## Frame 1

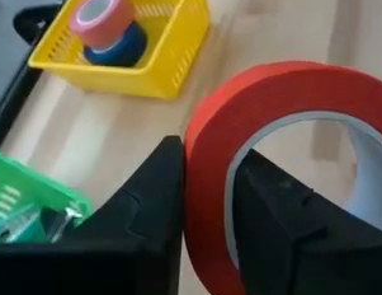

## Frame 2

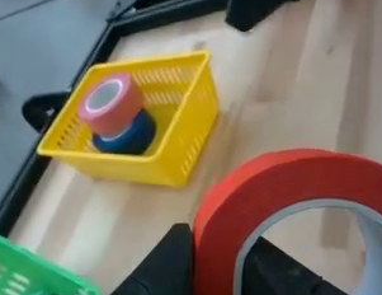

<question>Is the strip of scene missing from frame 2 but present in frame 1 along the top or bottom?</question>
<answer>bottom</answer>
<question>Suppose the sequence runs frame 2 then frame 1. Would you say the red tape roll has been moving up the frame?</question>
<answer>yes</answer>
